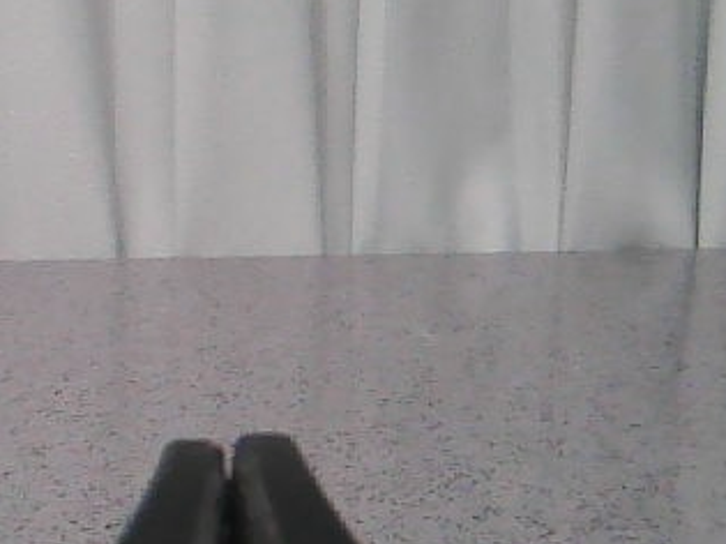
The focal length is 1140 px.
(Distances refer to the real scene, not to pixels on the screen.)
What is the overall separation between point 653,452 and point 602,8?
14.06 inches

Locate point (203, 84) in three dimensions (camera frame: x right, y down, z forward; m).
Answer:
(-0.103, -0.122, 0.728)

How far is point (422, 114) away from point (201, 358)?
26.5 centimetres

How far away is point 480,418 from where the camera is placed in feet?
1.705

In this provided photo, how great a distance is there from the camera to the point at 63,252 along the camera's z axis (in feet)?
2.470

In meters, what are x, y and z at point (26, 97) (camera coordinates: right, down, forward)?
(-0.218, -0.113, 0.718)

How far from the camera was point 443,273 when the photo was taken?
2.422ft

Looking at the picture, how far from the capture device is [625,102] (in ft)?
2.538

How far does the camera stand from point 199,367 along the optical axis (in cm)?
57.0

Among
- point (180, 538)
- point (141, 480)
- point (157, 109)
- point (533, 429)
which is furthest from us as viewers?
point (157, 109)

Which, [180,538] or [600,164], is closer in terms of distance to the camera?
[180,538]

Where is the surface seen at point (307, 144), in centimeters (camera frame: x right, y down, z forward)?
(-3.7, -8.5, 75.7)

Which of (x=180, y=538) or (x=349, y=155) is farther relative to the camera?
(x=349, y=155)

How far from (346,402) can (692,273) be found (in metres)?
0.308

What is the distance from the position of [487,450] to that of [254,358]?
14.6 cm

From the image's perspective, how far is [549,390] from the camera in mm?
553

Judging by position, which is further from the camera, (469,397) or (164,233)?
(164,233)

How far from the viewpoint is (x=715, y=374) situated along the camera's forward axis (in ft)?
1.898

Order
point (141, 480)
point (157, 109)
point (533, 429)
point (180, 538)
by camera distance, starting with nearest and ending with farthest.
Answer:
1. point (180, 538)
2. point (141, 480)
3. point (533, 429)
4. point (157, 109)

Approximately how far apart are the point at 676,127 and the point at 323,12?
0.811ft

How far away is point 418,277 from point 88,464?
31.1 cm

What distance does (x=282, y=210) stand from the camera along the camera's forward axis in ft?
2.510

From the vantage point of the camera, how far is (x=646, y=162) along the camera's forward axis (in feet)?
2.592
